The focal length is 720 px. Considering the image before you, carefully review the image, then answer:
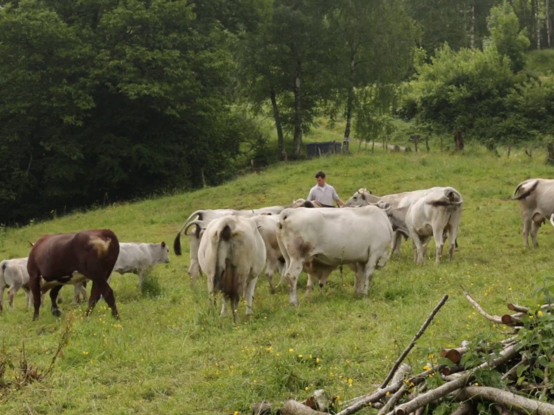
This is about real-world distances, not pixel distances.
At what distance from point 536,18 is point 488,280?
70.4 metres

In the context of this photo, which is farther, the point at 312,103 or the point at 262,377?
the point at 312,103

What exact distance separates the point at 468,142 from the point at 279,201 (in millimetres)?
22293

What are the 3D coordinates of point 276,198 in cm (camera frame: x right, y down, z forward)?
(-2, -36, 2728)

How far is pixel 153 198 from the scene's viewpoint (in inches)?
1315

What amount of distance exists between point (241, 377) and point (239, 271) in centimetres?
346

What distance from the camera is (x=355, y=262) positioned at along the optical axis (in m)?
12.6

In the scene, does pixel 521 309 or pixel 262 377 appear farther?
pixel 262 377

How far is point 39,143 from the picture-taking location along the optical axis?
36137 millimetres

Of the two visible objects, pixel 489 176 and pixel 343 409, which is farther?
pixel 489 176

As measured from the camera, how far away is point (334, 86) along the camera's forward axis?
128ft

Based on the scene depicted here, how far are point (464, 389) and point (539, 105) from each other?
43451mm

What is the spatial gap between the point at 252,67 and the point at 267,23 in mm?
2451

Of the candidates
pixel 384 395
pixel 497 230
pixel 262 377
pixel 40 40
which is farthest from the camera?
pixel 40 40

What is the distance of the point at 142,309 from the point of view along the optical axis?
13371 mm

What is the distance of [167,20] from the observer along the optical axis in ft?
118

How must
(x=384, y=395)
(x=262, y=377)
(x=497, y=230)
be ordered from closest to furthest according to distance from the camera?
(x=384, y=395) < (x=262, y=377) < (x=497, y=230)

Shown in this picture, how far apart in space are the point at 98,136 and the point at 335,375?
32.0 meters

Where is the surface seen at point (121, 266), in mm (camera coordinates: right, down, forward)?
(-3607, 1363, 16682)

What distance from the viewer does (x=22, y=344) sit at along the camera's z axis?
382 inches

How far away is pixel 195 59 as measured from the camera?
35.4 meters

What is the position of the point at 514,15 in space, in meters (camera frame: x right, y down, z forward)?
(18.55, -15.00, 56.19)

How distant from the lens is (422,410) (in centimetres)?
574
